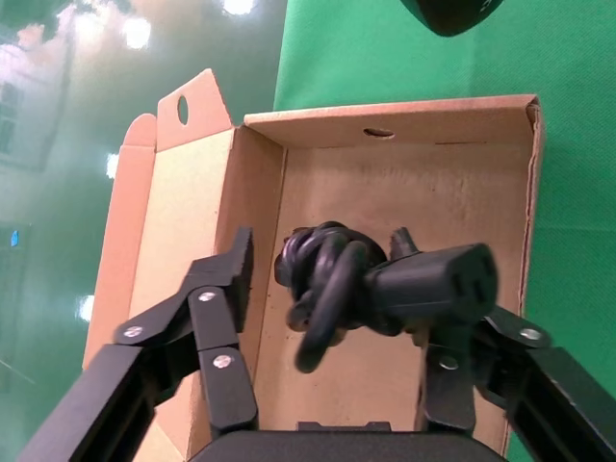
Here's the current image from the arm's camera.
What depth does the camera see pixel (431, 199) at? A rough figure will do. Approximately 24cm.
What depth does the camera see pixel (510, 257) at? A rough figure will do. Approximately 22cm.
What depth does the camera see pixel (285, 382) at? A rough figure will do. Approximately 29cm.
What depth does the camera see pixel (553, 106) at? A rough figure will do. Approximately 22cm.
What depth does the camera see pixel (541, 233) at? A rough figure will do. Approximately 22cm.
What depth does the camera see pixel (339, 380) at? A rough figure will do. Approximately 26cm.
